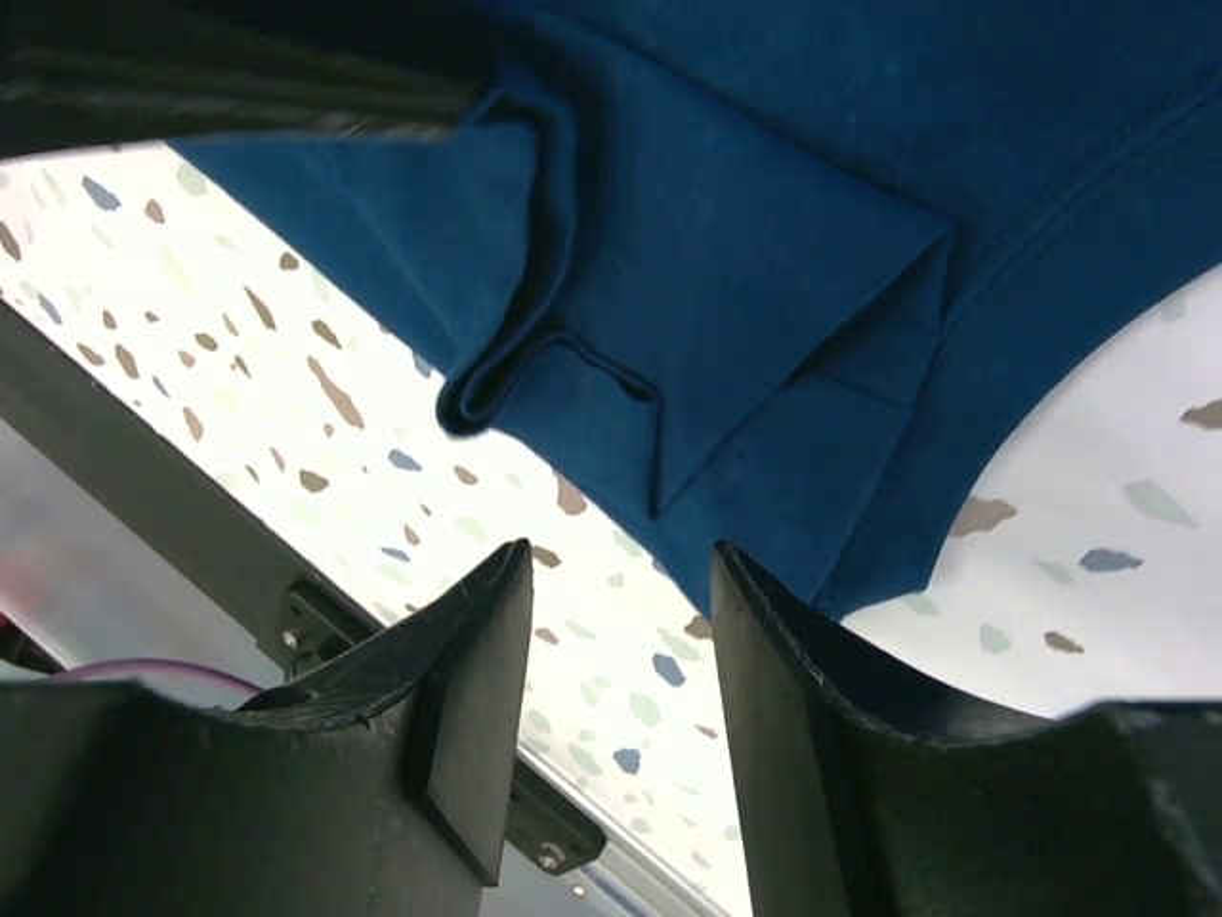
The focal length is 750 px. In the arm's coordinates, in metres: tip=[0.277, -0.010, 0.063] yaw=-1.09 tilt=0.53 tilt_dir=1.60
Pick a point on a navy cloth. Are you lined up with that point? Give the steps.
Navy cloth: pixel (760, 258)
Spot straight below the gripper: (704, 448)
Offset right in the image ≈ 0.008 m
Offset up in the image ≈ 0.048 m
Image right, in the arm's axes = (cos(yaw), sin(yaw)) = (cos(-1.09), sin(-1.09)) = (0.462, -0.887)
Image up, in the arm's axes = (-sin(yaw), cos(yaw)) = (0.887, 0.462)
Move = offset right × image right + offset up × image up = 0.008 × (0.462, -0.887) + 0.048 × (0.887, 0.462) = (0.046, 0.015) m
New position = tip + move = (0.277, -0.010) + (0.046, 0.015) = (0.323, 0.005) m
Distance to move = √(0.046² + 0.015²) = 0.048 m
Lined up (within 0.02 m)? 0.048 ≥ 0.02, so no
